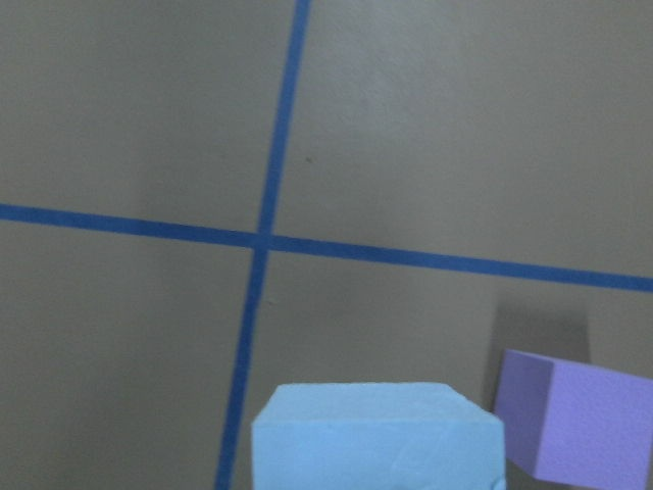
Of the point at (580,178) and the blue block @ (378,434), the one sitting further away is the point at (580,178).
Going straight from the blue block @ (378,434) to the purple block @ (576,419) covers 181 millimeters.
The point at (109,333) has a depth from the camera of 286 millimeters.
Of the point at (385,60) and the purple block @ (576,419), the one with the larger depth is the point at (385,60).
